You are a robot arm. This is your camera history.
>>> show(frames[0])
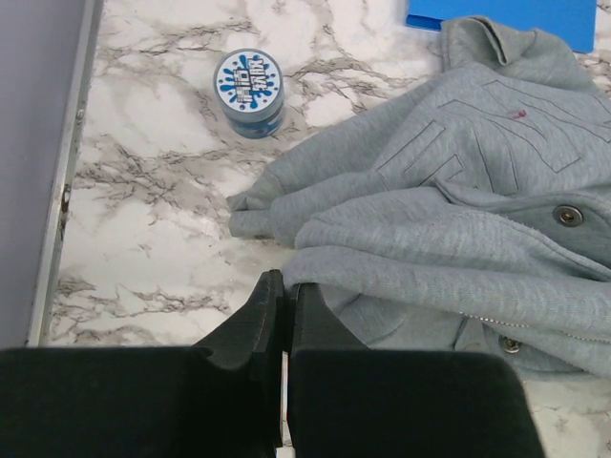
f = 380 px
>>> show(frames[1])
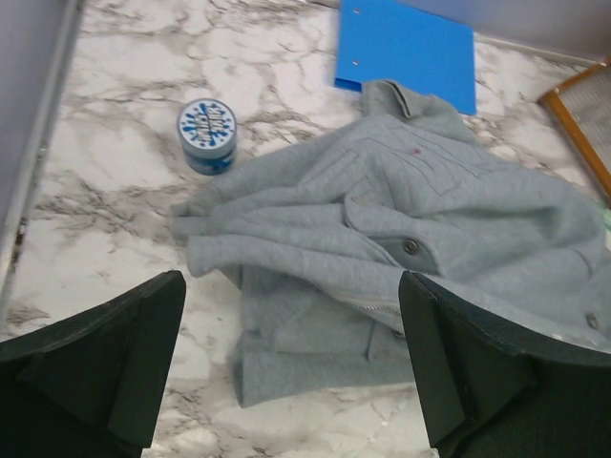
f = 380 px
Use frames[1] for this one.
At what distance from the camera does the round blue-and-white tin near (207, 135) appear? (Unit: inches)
Approximately 15.8 inches
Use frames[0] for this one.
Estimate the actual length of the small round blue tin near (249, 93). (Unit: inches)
Approximately 3.4 inches
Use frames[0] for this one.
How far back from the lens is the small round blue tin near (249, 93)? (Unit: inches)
Approximately 13.5 inches
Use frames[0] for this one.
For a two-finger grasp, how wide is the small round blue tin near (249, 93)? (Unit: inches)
Approximately 2.4 inches
